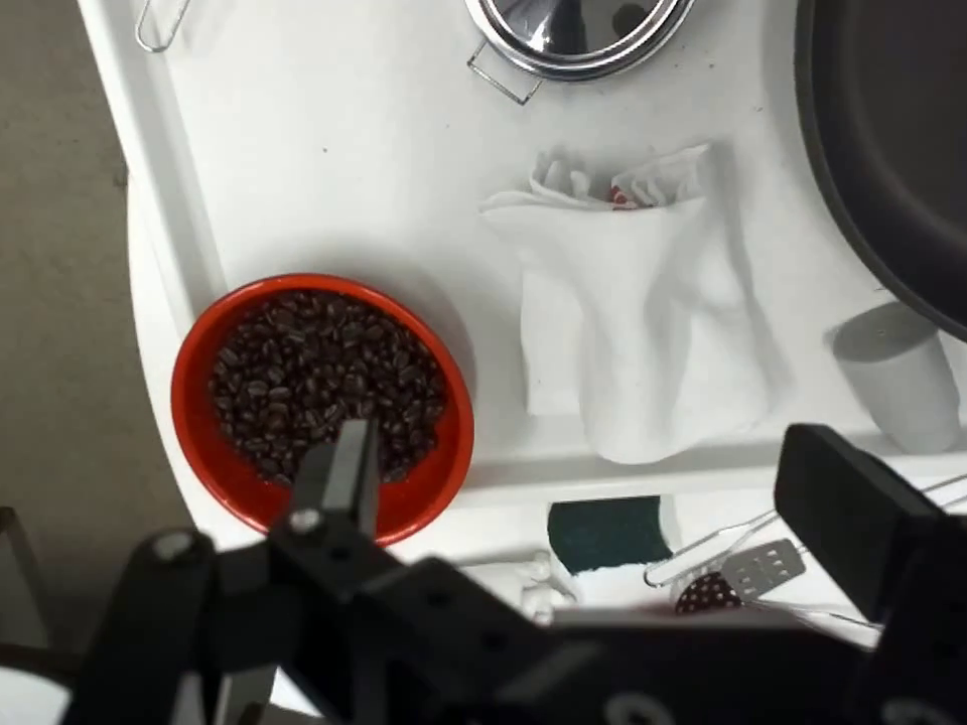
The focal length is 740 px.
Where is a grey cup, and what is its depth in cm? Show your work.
Position in the image: (903, 378)
Endpoints: (866, 311), (946, 450)
Span in the image = sqrt((946 - 866)**2 + (450 - 311)**2) = 160 px
Real span ~ 7.9 cm
Distance = focal length * real span / span in the image = 740 * 7.9 / 160 = 36.5 cm
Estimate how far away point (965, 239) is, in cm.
36.2
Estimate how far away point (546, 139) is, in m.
0.377
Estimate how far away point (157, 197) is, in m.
0.396
